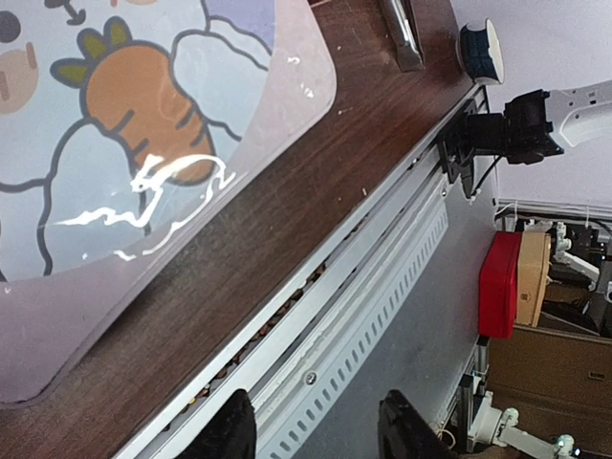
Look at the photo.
**Looking at this photo, what's the depth of the spot at column 497, row 173?**
approx. 62.1 cm

**the spot at column 500, row 394 vs the spot at column 129, row 226, which is further away**
the spot at column 500, row 394

**For this image, determine the depth of the spot at column 320, row 111.**
approx. 13.2 cm

**Would the spot at column 261, row 186 be farther from the viewpoint than the spot at column 352, row 117?**
no

**Could you estimate how far the spot at column 281, row 210 is from the camera?**
approx. 20.0 cm

**Measure the straight-line distance from the spot at column 261, row 186 to the spot at column 320, row 111.**
approx. 6.9 cm

